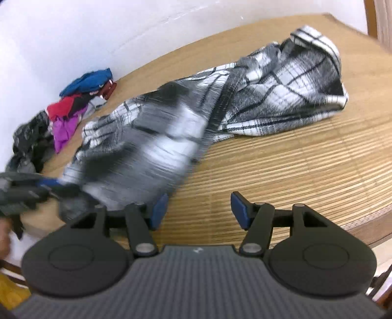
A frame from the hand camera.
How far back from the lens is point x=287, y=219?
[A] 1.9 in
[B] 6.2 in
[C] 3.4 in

[C] 3.4 in

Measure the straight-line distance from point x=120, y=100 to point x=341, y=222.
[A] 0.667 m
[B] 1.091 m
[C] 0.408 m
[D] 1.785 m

[A] 0.667 m

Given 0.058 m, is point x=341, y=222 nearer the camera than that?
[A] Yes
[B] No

[B] No

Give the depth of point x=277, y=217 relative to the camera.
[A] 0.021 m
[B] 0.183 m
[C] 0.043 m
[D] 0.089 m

[D] 0.089 m

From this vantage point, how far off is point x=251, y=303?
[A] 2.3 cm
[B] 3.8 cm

[B] 3.8 cm

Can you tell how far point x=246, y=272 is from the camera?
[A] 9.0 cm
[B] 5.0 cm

[B] 5.0 cm

